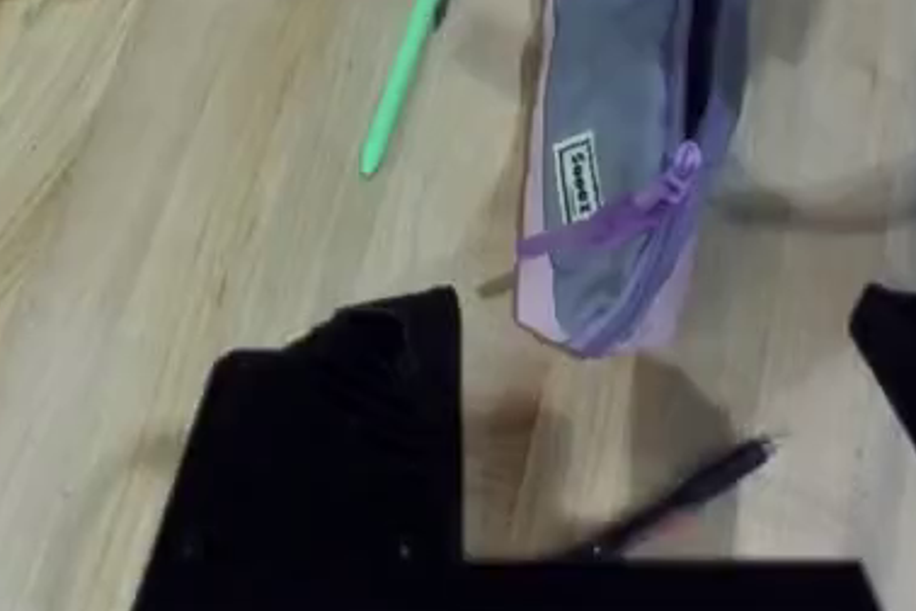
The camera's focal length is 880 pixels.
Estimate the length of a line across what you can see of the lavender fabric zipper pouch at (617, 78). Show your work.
Real span ≈ 8.3 cm
Endpoints: (542, 71), (742, 92)
Span in the image = sqrt((742 - 542)^2 + (92 - 71)^2) = 201 px
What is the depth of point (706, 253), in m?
0.399
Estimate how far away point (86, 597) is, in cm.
34.7
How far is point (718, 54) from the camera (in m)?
0.323
